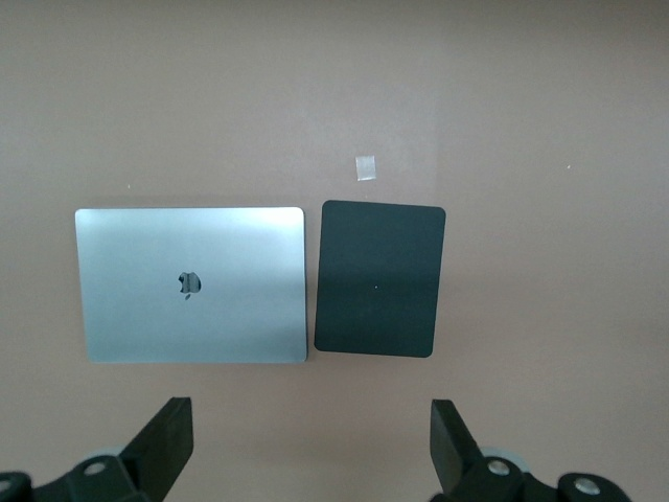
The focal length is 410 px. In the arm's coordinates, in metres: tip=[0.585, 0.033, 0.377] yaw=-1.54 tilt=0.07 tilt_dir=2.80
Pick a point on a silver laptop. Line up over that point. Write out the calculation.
Silver laptop: pixel (193, 284)
Spot straight below the gripper: (337, 258)
Error right in the picture ≈ -0.191 m
Error up in the picture ≈ -0.031 m
Picture right, in the arm's axes = (cos(yaw), sin(yaw)) = (cos(-1.54), sin(-1.54)) = (0.031, -1.000)
Picture up, in the arm's axes = (-sin(yaw), cos(yaw)) = (1.000, 0.031)
Move = error right × picture right + error up × picture up = -0.191 × (0.031, -1.000) + (-0.031) × (1.000, 0.031) = (-0.037, 0.190) m
Goal = tip + move = (0.585, 0.033) + (-0.037, 0.190) = (0.548, 0.223) m
Length of the move = √((-0.037)² + 0.190²) = 0.194 m
Already lined up (within 0.02 m)? 0.194 ≥ 0.02, so no
